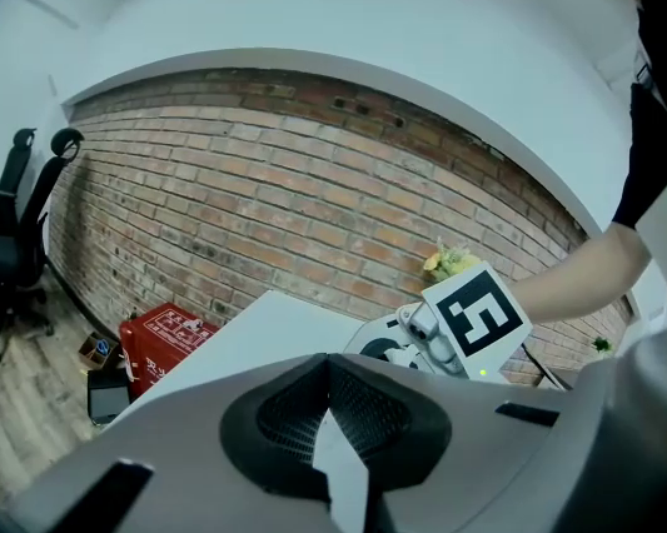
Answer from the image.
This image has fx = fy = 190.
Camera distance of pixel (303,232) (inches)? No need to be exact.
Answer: 21in.
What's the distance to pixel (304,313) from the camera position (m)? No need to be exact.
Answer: 0.50m.
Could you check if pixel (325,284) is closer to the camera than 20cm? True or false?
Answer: False.
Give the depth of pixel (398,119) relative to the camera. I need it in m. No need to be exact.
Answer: 0.48m.
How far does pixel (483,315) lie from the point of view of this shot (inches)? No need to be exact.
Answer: 5in.
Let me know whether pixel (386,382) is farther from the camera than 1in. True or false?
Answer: True.
